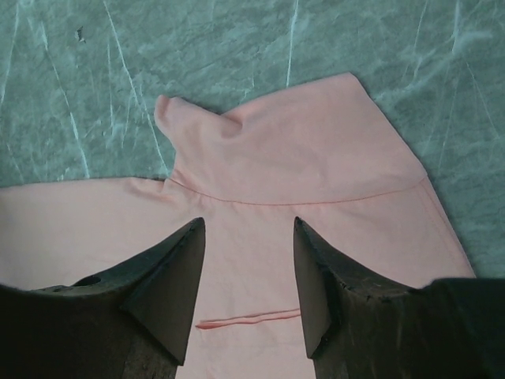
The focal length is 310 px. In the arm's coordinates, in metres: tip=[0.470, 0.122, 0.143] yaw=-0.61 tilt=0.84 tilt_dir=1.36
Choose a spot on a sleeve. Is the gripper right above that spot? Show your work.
Sleeve: at (308, 142)
Spot straight below the gripper: (312, 193)
Offset right in the image ≈ -0.004 m
Offset up in the image ≈ 0.042 m
Image right, in the arm's axes = (cos(yaw), sin(yaw)) = (cos(-0.61), sin(-0.61)) = (0.820, -0.573)
Image up, in the arm's axes = (-sin(yaw), cos(yaw)) = (0.573, 0.820)
Move = offset right * image right + offset up * image up = -0.004 * (0.820, -0.573) + 0.042 * (0.573, 0.820) = (0.021, 0.037) m
Goal = tip + move = (0.470, 0.122) + (0.021, 0.037) = (0.491, 0.159) m
Distance to move = sqrt(0.021^2 + 0.037^2) = 0.043 m
Lined up (within 0.02 m)? 0.043 >= 0.02, so no
